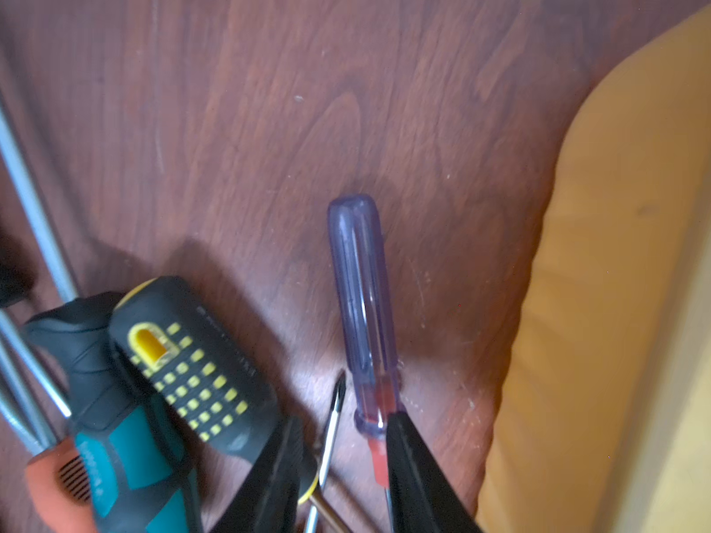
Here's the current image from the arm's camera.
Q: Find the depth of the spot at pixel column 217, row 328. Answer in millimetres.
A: 108 mm
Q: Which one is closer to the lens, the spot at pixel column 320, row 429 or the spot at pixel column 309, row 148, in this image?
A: the spot at pixel column 309, row 148
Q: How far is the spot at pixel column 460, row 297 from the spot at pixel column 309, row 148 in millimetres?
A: 78 mm
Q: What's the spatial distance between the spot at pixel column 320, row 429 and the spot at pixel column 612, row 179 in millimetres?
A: 127 mm
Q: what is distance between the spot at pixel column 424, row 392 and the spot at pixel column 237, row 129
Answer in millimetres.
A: 120 mm
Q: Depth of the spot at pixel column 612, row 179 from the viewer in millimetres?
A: 73 mm
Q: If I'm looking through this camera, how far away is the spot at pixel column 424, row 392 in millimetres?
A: 126 mm
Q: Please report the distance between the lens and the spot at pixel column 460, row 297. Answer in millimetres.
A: 119 mm
